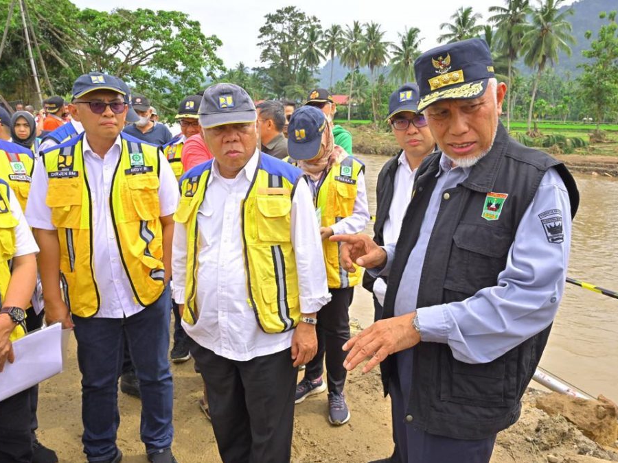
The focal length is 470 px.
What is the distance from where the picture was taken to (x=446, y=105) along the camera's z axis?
1591 millimetres

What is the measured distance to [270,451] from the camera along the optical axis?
2.36m

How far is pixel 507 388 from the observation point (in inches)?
60.7

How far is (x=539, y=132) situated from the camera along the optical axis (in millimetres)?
36038

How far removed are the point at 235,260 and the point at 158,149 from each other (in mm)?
1102

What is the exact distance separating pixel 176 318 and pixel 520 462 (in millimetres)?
3041

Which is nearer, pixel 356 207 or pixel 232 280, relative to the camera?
pixel 232 280

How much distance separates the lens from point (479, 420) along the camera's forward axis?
5.06 feet

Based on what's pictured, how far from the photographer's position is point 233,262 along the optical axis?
2.21 m

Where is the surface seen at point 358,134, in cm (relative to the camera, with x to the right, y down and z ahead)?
(436, -847, 4034)

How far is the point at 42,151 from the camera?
2.79m

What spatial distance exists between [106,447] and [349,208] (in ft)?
6.92

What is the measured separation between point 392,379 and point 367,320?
4.54m

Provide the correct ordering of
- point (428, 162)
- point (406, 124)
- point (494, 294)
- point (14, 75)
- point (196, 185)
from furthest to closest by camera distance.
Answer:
point (14, 75)
point (406, 124)
point (196, 185)
point (428, 162)
point (494, 294)

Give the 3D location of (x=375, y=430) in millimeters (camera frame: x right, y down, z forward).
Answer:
(459, 1370, 3189)

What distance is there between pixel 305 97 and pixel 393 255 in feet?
174

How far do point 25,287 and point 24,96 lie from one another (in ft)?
79.2

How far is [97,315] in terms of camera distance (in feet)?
8.77

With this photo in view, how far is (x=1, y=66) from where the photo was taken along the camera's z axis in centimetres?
2096

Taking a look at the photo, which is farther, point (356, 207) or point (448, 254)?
point (356, 207)

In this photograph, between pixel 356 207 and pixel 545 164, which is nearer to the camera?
pixel 545 164

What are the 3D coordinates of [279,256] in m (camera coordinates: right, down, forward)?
(-0.14, 0.12, 2.26)

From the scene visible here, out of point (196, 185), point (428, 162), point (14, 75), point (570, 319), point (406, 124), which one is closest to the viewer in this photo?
point (428, 162)
